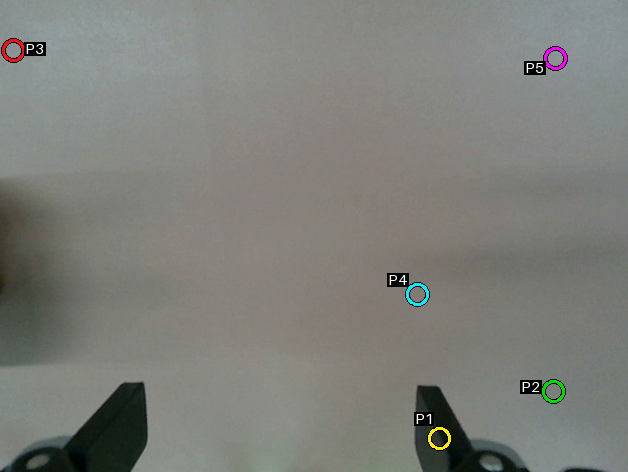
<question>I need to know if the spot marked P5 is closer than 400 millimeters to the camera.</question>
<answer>nope</answer>
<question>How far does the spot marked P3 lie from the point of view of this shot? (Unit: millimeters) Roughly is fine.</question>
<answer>approx. 502 millimeters</answer>
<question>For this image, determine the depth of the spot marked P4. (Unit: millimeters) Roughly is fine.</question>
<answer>approx. 578 millimeters</answer>
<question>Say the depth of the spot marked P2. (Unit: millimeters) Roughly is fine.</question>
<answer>approx. 615 millimeters</answer>
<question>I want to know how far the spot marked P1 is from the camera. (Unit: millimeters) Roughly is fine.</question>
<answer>approx. 118 millimeters</answer>
